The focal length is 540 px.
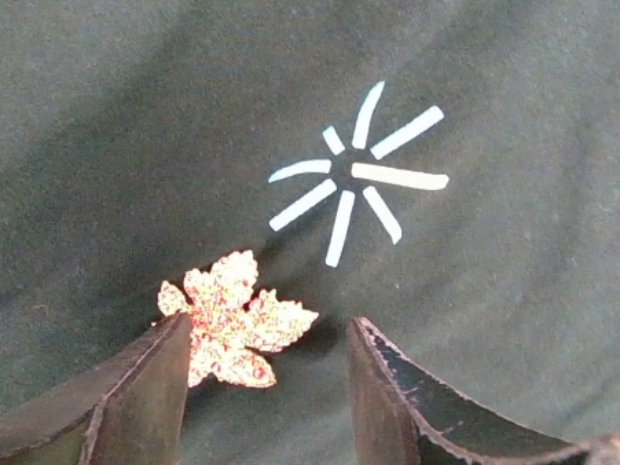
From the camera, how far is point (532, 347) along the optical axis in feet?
0.57

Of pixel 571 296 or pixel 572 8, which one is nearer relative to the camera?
pixel 572 8

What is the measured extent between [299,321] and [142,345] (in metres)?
0.05

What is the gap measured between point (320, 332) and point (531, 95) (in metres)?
0.09

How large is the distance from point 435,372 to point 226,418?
6.7 cm

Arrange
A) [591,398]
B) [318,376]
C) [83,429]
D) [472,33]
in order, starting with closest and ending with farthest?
[83,429] → [472,33] → [318,376] → [591,398]

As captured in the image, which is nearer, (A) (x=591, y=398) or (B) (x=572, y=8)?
(B) (x=572, y=8)

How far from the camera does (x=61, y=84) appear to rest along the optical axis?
12.0 cm

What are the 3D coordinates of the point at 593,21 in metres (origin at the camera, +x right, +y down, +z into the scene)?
(0.073, -0.054, 0.139)

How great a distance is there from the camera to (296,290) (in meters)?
0.15

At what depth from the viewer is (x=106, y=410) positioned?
3.18 inches

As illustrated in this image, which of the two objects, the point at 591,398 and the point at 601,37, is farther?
the point at 591,398

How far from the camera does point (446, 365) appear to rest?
170 mm

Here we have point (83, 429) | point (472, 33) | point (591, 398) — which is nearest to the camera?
point (83, 429)

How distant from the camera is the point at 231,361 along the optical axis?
151mm

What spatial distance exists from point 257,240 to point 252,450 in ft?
0.23

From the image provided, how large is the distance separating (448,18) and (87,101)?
88 millimetres

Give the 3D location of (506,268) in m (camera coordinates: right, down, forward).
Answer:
(0.059, 0.011, 0.161)

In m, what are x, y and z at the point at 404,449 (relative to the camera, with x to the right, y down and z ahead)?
(0.013, 0.030, 0.073)

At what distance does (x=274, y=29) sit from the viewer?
12.3cm

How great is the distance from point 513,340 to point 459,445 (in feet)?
0.38

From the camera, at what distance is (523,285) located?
0.17 meters

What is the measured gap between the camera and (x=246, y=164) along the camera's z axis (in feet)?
0.44
